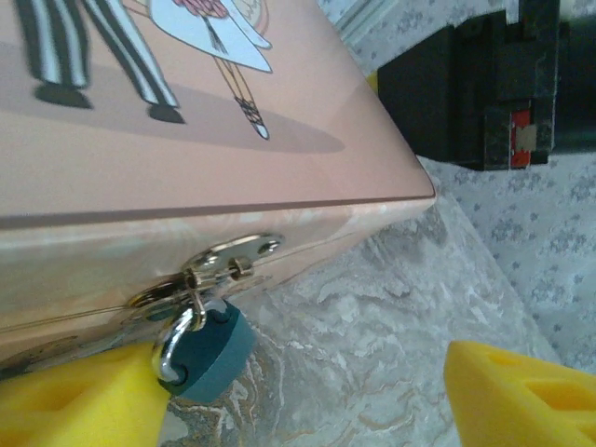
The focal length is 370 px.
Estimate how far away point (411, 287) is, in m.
0.300
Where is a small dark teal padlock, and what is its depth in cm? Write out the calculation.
Location: (201, 351)
Edges: (168, 390), (237, 309)
Span in pixels = sqrt((237 - 168)**2 + (390 - 309)**2) = 106 px
Physical span ~ 2.3 cm
Depth = focal length * physical span / span in pixels = 370 * 2.3 / 106 = 8.0 cm
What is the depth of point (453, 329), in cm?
31.8
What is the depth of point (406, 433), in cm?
19.8
